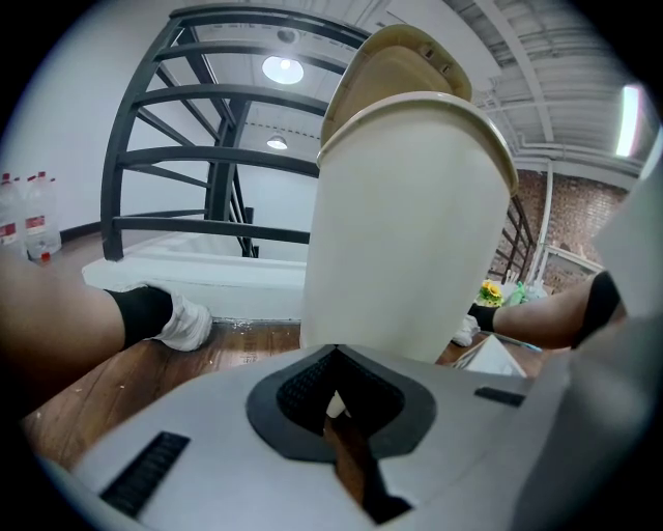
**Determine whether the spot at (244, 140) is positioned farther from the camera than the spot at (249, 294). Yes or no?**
yes

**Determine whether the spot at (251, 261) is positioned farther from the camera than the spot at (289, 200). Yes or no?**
no

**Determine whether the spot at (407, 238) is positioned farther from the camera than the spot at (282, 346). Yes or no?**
no

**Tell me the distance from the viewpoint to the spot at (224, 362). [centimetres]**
22.1

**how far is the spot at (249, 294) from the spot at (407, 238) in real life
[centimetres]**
33.0

